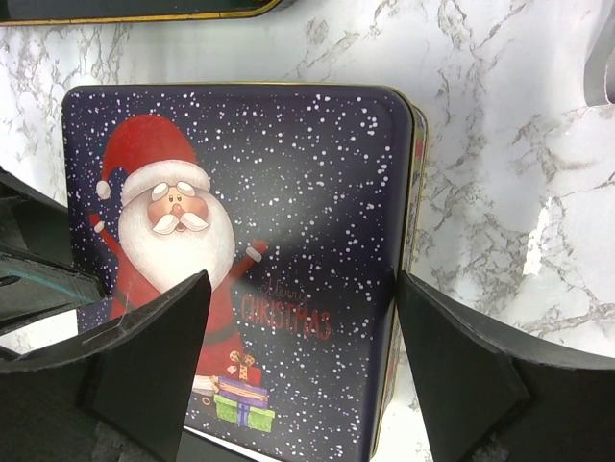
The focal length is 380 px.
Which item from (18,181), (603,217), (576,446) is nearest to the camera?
(576,446)

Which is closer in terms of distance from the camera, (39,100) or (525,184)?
(525,184)

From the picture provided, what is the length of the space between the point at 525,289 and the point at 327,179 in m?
0.11

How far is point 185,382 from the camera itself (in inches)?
4.76

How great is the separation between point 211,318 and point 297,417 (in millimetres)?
58

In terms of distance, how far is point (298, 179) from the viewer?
145 millimetres

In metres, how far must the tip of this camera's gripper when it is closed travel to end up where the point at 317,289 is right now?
0.007

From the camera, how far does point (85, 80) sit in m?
0.28

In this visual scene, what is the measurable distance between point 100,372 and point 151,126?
0.12 metres

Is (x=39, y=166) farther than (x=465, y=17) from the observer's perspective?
Yes

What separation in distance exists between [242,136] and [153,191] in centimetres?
5.2

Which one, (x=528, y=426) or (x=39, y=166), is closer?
(x=528, y=426)

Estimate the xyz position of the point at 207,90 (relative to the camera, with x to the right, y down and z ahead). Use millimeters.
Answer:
(-41, -58, 154)

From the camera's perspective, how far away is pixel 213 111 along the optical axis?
6.04 inches

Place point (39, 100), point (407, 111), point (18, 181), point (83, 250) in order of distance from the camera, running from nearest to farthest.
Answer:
1. point (407, 111)
2. point (83, 250)
3. point (18, 181)
4. point (39, 100)

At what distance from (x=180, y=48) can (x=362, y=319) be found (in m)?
0.20

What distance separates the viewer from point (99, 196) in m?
0.18

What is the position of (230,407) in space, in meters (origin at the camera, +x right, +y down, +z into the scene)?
(-0.036, 0.084, 0.179)

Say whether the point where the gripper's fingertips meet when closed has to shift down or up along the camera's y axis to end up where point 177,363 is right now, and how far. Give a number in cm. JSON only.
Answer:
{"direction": "down", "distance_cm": 1.9}

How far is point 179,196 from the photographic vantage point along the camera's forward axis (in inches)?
6.54

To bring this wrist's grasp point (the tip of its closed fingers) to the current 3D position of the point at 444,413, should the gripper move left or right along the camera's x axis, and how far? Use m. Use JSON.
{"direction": "right", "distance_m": 0.039}

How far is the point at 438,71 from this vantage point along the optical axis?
172mm

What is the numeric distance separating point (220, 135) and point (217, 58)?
0.10 m

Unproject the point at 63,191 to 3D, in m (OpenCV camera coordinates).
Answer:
(-0.202, -0.034, 0.310)

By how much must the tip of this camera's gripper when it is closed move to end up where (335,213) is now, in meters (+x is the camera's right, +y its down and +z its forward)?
(0.013, -0.028, -0.007)

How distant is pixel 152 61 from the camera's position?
0.24 m

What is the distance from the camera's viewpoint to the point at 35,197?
0.710ft
